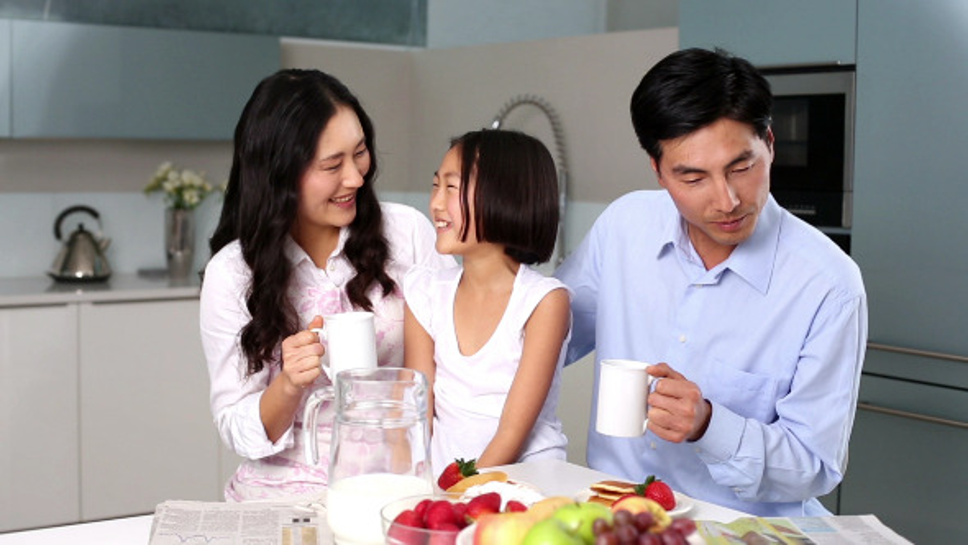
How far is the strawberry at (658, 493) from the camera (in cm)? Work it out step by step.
Edges: (637, 484), (676, 505)
Real size ≈ 6.0 cm
Apparent size = sqrt((676 - 637)^2 + (505 - 484)^2) = 44 px
Focal length ≈ 1180 px
Depth = focal length * real size / apparent size = 1180 * 6.0 / 44 = 160.9 cm
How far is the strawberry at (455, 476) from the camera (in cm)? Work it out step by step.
Edges: (437, 481), (475, 462)
Real size ≈ 6.1 cm
Apparent size = sqrt((475 - 437)^2 + (481 - 462)^2) = 42 px
Depth = focal length * real size / apparent size = 1180 * 6.1 / 42 = 171.4 cm
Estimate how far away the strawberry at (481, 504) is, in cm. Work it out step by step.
Edges: (466, 510), (501, 500)
Real size ≈ 3.9 cm
Apparent size = sqrt((501 - 466)^2 + (510 - 500)^2) = 36 px
Depth = focal length * real size / apparent size = 1180 * 3.9 / 36 = 127.8 cm
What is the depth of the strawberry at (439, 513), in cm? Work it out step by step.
Edges: (423, 520), (460, 520)
Real size ≈ 3.7 cm
Apparent size = 460 - 423 = 37 px
Depth = focal length * real size / apparent size = 1180 * 3.7 / 37 = 118.0 cm
